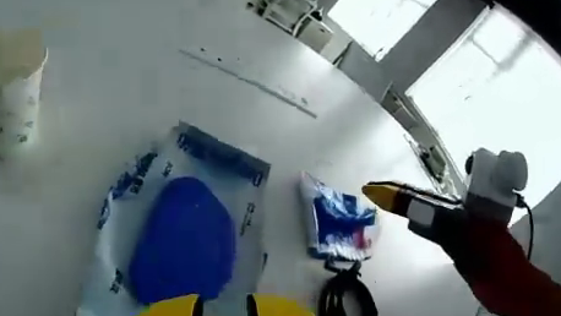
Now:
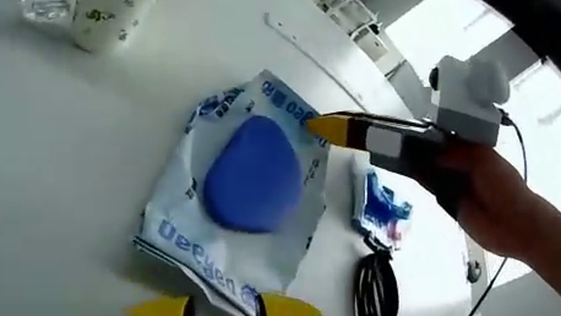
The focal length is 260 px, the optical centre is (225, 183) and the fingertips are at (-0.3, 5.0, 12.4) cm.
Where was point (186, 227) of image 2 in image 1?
out of view
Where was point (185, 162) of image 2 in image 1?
[104, 257]
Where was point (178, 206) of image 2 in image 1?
[106, 303]
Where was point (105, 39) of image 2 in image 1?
[7, 146]
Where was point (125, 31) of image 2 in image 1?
[22, 134]
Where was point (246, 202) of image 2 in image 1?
[177, 277]
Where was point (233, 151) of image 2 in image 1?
[154, 227]
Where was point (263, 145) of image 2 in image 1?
[187, 209]
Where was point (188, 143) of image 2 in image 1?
[104, 237]
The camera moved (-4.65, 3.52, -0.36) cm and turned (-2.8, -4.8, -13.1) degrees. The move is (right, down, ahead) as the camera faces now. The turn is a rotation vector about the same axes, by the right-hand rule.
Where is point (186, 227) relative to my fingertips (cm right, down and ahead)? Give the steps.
Match in image 1: out of view, so can't triangulate
Depth: about 13.9 cm
Right of the camera = (x - centre x) * depth / focal length = (186 - 225) * 13.9 / 260 = -2.1 cm
Down from the camera = (y - centre y) * depth / focal length = (227 - 183) * 13.9 / 260 = 2.4 cm
Offset = (right, down, depth) - fingertips = (-2.1, 2.4, 13.9) - (-0.3, 5.0, 12.4) = (-1.8, -2.6, 1.5) cm
If I closed now, would that point be between the fingertips? no
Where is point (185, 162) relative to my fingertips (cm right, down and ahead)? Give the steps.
Match in image 1: (104, 257)
Lens distortion: too large to triangulate
Depth: about 15.5 cm
Right of the camera = (x - centre x) * depth / focal length = (185 - 225) * 15.5 / 260 = -2.4 cm
Down from the camera = (y - centre y) * depth / focal length = (162 - 183) * 15.5 / 260 = -1.3 cm
Offset = (right, down, depth) - fingertips = (-2.4, -1.3, 15.5) - (-0.3, 5.0, 12.4) = (-2.1, -6.3, 3.1) cm
If I closed now, would that point be between the fingertips? no
